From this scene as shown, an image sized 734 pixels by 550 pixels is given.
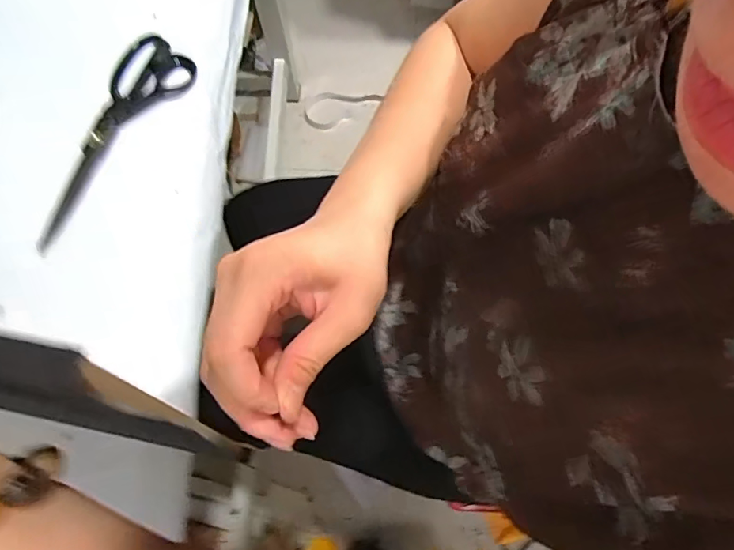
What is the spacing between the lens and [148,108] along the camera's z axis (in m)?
0.487

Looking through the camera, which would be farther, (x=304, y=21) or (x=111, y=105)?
(x=304, y=21)

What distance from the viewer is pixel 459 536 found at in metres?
1.041

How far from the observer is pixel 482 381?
0.260 metres

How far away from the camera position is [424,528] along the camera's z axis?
105.1 cm

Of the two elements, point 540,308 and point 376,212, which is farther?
point 376,212

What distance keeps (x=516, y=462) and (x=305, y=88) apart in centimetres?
127.2

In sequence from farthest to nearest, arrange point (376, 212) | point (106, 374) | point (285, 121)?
1. point (285, 121)
2. point (106, 374)
3. point (376, 212)

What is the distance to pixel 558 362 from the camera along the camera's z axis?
0.716ft

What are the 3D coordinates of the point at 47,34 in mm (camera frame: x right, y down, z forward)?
(-401, -302, 605)

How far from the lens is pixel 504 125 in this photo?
0.267 metres

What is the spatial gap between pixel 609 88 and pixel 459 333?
0.493ft

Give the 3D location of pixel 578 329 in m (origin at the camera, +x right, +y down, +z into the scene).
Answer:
(0.093, 0.024, 0.213)

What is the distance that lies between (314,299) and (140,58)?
1.368ft

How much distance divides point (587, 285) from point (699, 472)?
80mm

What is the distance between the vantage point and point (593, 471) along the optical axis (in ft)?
0.638

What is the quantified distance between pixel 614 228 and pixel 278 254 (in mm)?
141

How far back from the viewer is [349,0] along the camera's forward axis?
1446 mm

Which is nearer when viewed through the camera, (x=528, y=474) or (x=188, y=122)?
(x=528, y=474)

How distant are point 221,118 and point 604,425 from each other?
1.565 ft

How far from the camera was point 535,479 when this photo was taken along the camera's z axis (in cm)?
22.4

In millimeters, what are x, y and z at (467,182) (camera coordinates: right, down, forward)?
(61, -56, 292)

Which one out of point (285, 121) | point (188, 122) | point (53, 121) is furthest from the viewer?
point (285, 121)
